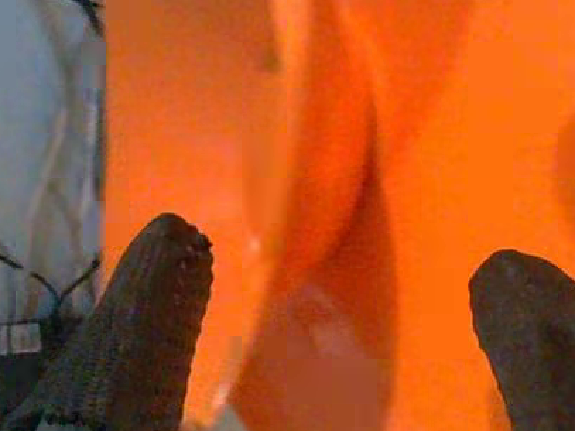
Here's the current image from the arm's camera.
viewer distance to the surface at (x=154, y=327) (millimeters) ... 76
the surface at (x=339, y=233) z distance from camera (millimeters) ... 192
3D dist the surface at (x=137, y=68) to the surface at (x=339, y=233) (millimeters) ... 142
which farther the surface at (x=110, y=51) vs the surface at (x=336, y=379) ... surface at (x=110, y=51)
